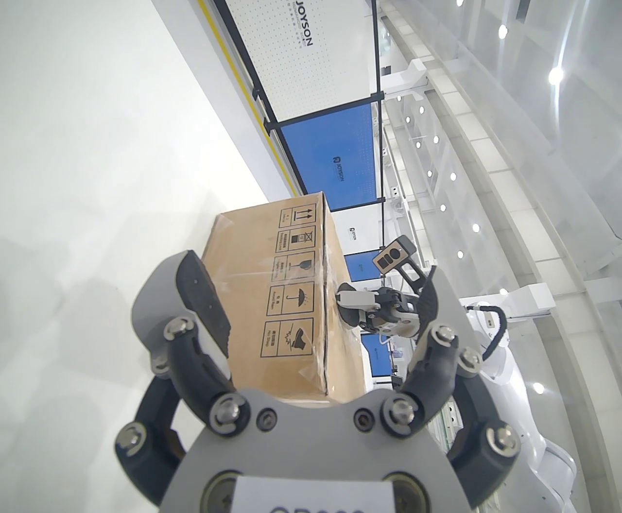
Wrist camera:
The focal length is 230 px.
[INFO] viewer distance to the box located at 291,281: 0.8 ft.
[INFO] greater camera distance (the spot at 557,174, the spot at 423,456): The spot at 557,174.
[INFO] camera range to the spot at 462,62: 17.6 ft.
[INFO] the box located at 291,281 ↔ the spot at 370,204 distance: 10.8 ft.
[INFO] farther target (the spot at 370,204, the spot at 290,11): The spot at 370,204.
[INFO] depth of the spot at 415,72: 18.6 ft.
